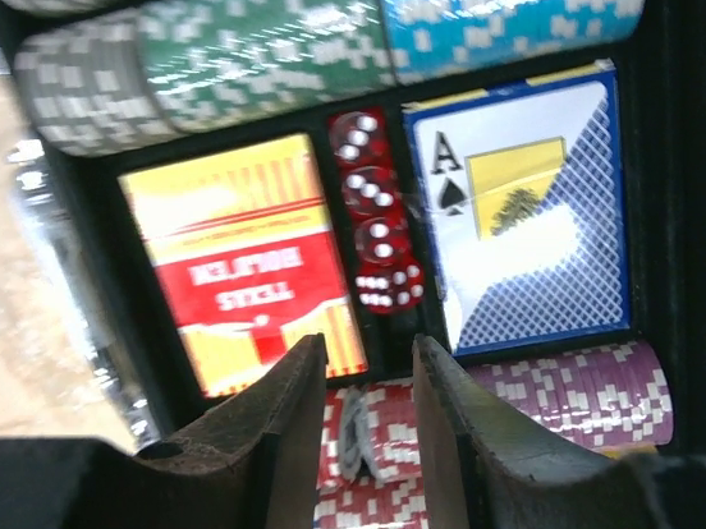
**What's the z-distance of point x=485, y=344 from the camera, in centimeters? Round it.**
Close to 20 cm.

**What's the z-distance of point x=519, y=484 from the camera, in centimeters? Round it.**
Close to 4 cm.

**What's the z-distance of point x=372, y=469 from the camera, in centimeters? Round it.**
Close to 20 cm.

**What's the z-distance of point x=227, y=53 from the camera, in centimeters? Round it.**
Close to 16 cm.

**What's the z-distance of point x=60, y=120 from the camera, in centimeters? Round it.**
Close to 17 cm.

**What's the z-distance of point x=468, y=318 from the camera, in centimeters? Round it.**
Close to 20 cm.

